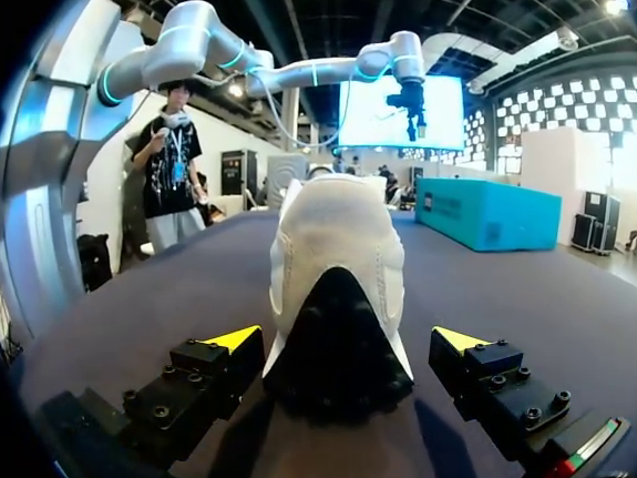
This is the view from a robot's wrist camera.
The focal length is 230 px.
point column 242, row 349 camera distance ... 9.6 cm
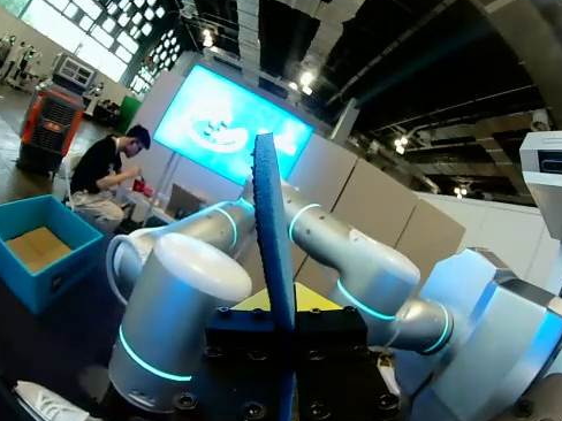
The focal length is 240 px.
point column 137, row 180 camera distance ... 176.6 cm
